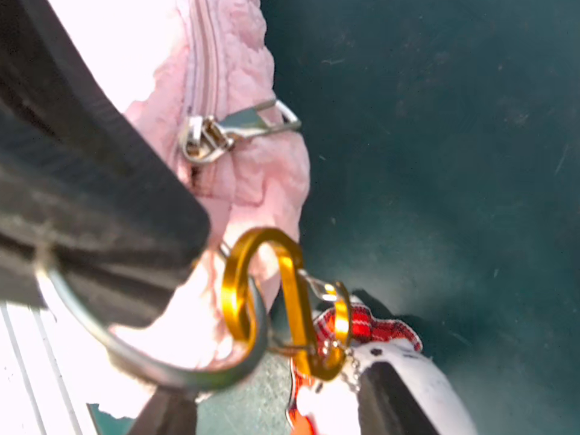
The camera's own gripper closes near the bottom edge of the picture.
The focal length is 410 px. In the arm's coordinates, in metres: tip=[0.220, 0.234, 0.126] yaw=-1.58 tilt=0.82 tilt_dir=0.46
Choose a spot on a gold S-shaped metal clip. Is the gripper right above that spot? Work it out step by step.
Gold S-shaped metal clip: pixel (315, 361)
Spot straight below the gripper: (369, 338)
Error right in the image ~ 0.007 m, ignoring height (the point only appears left of the landing spot because of the viewpoint)
Error up in the image ~ 0.006 m, ignoring height (the point only appears below the landing spot because of the viewpoint)
Image right, in the arm's axes = (cos(yaw), sin(yaw)) = (cos(-1.58), sin(-1.58)) = (-0.009, -1.000)
Image up, in the arm's axes = (-sin(yaw), cos(yaw)) = (1.000, -0.009)
Move = error right * image right + error up * image up = 0.007 * (-0.009, -1.000) + 0.006 * (1.000, -0.009) = (0.006, -0.007) m
New position = tip + move = (0.220, 0.234) + (0.006, -0.007) = (0.226, 0.227) m
Distance to move = sqrt(0.006**2 + (-0.007)**2) = 0.009 m
Lined up (within 0.02 m)? 0.009 < 0.02, so yes
